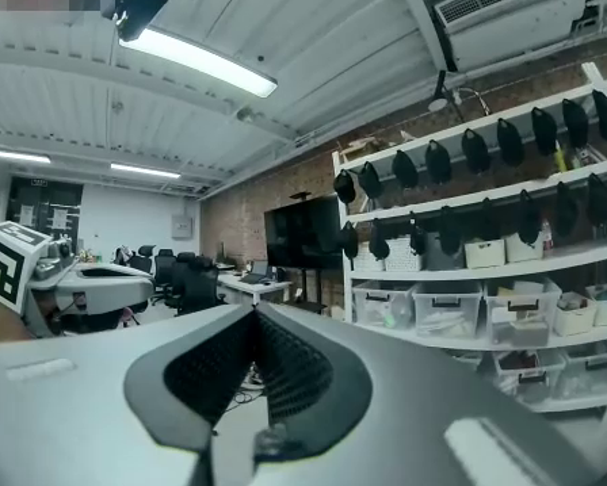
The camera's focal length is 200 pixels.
Where along the depth axis is pixel [140, 125], counting from the camera?
1.87 m.

Which is nearer to us in this shot, pixel [214, 224] or pixel [296, 25]?
Pixel [296, 25].

What is the Euclidean distance between pixel [408, 168] and pixel [331, 218]?
The distance is about 0.84 m.

